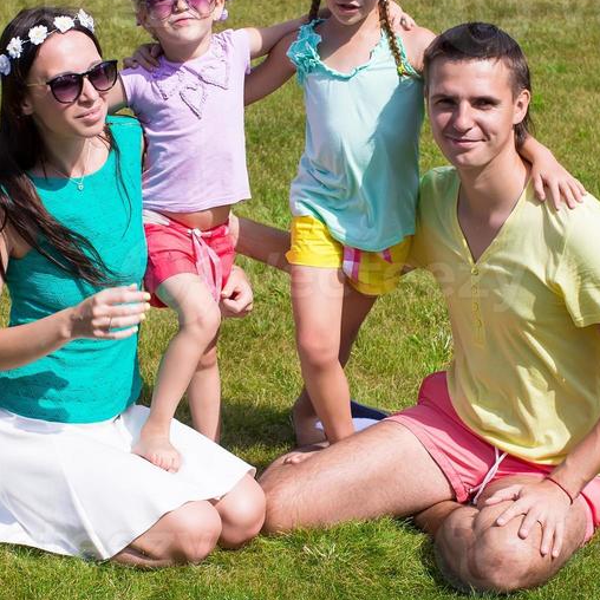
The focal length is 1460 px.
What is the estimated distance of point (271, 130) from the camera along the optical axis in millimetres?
9775

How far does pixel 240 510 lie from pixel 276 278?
109 inches

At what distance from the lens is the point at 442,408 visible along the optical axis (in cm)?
508

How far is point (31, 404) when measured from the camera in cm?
474

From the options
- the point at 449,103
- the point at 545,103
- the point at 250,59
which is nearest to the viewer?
the point at 449,103

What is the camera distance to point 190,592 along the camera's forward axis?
4.63 meters

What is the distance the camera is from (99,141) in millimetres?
4776

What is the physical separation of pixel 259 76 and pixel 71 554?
6.11ft

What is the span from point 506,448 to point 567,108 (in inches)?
233

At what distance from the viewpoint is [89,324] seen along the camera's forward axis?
4068mm

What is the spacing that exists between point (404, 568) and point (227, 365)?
191 cm

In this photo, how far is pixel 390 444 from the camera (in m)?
5.01

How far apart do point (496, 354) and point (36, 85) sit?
170 centimetres

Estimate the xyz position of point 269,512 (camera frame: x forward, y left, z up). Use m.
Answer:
(4.99, 0.10, -0.73)

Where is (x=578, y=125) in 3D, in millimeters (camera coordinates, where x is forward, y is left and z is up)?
(9952, -1891, 1185)

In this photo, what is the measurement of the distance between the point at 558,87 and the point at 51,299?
686 centimetres

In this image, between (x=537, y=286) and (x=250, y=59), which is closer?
(x=537, y=286)

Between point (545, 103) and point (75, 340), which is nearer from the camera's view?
point (75, 340)

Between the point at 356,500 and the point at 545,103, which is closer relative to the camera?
the point at 356,500

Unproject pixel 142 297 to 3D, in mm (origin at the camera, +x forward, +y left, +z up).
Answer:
(4181, 453, 8)

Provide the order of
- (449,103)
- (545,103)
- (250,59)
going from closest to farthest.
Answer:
1. (449,103)
2. (250,59)
3. (545,103)

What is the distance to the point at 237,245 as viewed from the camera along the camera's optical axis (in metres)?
5.55

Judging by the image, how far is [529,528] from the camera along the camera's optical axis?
4.51 metres
